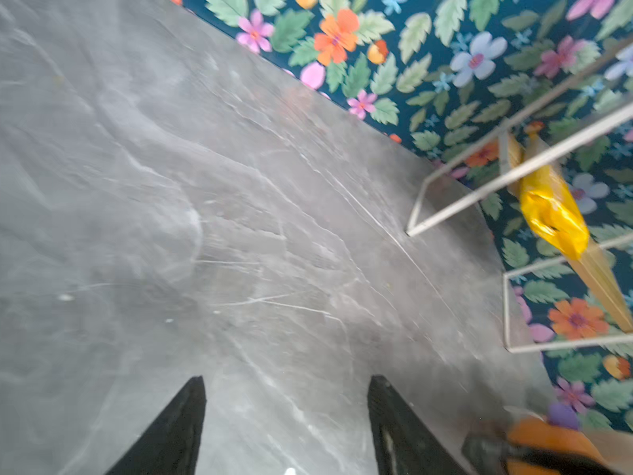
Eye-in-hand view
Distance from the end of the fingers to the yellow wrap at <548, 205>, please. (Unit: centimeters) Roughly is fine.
37

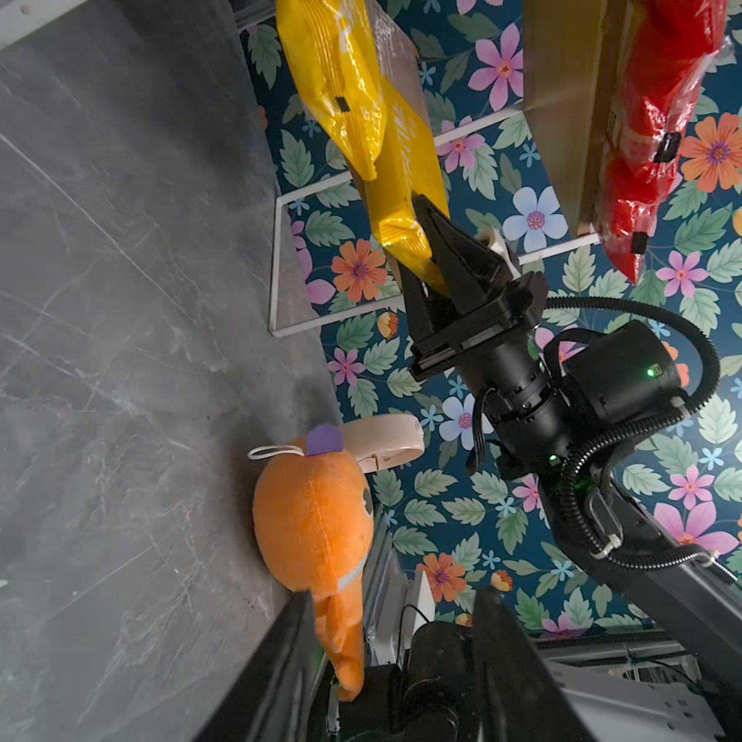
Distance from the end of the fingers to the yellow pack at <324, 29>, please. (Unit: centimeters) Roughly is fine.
22

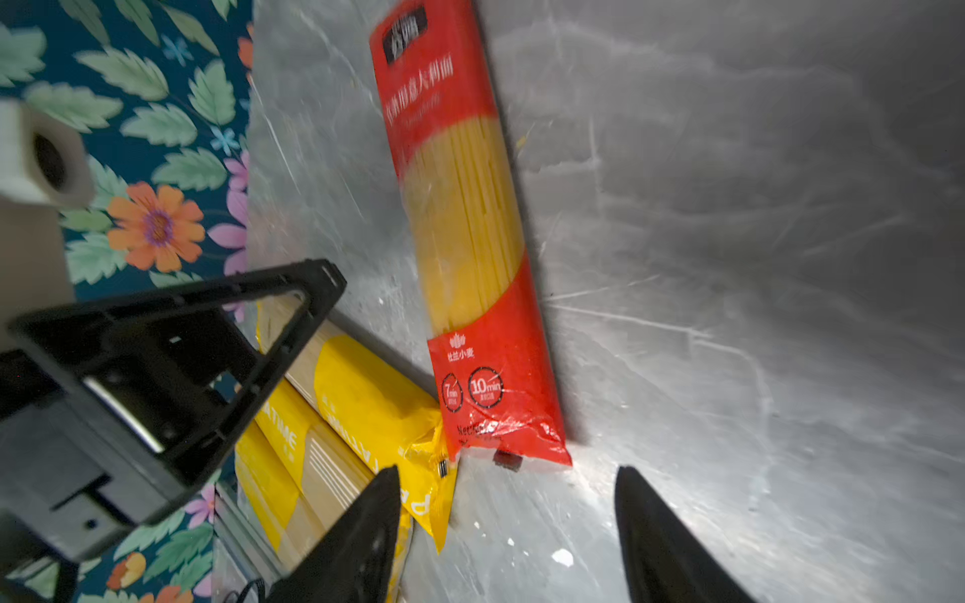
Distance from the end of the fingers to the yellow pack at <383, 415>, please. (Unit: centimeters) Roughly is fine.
16

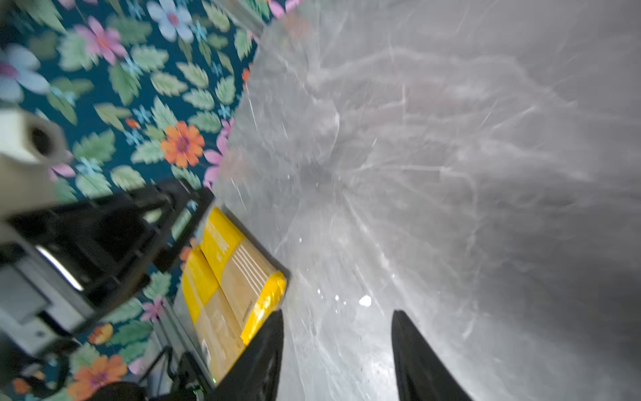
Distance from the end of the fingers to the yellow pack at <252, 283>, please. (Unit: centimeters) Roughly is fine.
24

